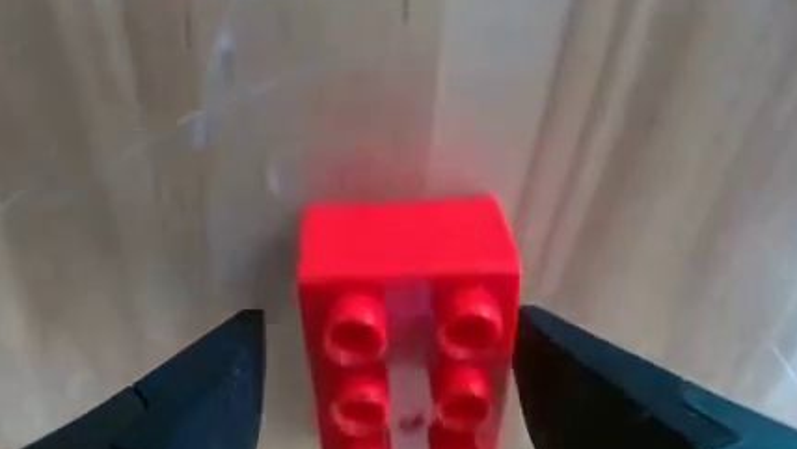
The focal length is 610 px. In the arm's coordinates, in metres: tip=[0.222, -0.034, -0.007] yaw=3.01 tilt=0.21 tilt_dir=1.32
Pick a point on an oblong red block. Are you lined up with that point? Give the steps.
Oblong red block: pixel (405, 360)
Going straight down, the gripper lands at: (395, 333)
Offset right in the image ≈ 0.000 m
Offset up in the image ≈ 0.006 m (measured in the arm's xy plane; from this camera angle, the point appears below the landing spot)
Image right, in the arm's axes = (cos(yaw), sin(yaw)) = (cos(3.01), sin(3.01)) = (-0.991, 0.131)
Image up, in the arm's axes = (-sin(yaw), cos(yaw)) = (-0.131, -0.991)
Move = offset right · image right + offset up · image up = 0.000 · (-0.991, 0.131) + 0.006 · (-0.131, -0.991) = (-0.001, -0.006) m
Goal = tip + move = (0.222, -0.034) + (-0.001, -0.006) = (0.221, -0.040) m
Distance to move = √((-0.001)² + (-0.006)²) = 0.006 m
Lined up (within 0.02 m)? 0.006 < 0.02, so yes
